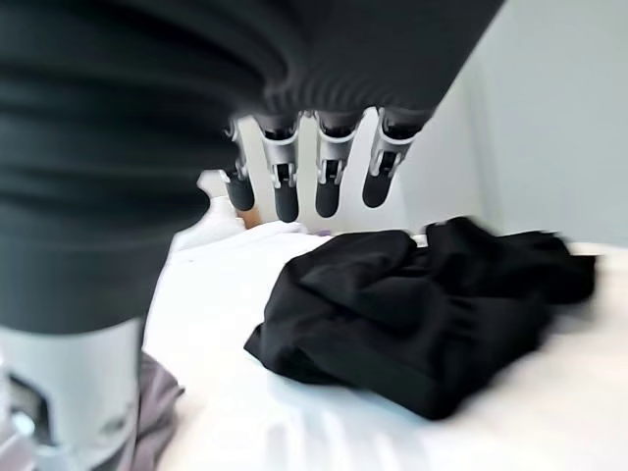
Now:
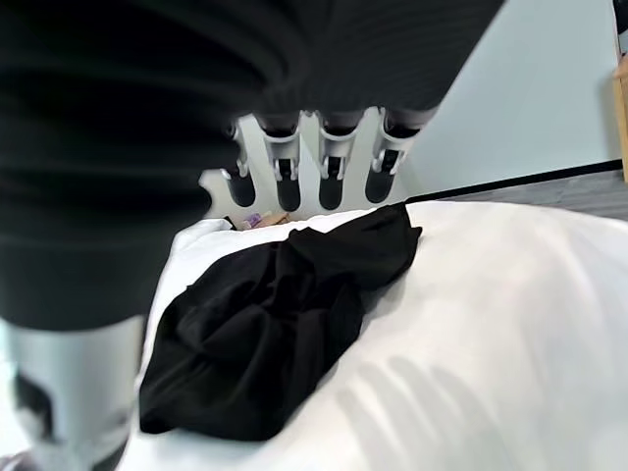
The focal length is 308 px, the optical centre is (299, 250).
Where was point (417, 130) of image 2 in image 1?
on the gripper
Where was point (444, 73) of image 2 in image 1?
on the gripper
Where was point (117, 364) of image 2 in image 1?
on the gripper
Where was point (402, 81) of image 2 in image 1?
on the gripper
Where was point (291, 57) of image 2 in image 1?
on the gripper
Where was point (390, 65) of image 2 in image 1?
on the gripper
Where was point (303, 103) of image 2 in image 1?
on the gripper
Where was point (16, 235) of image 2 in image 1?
on the gripper
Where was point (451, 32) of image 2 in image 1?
on the gripper
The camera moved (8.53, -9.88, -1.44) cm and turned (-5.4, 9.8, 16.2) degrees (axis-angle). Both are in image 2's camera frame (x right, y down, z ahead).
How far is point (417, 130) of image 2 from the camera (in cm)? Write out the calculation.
Same point in image 1: it moves with the camera, so can't triangulate
Estimated depth ≈ 12.4 cm
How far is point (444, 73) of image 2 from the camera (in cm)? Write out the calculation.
Same point in image 1: it moves with the camera, so can't triangulate
Estimated depth ≈ 7.4 cm
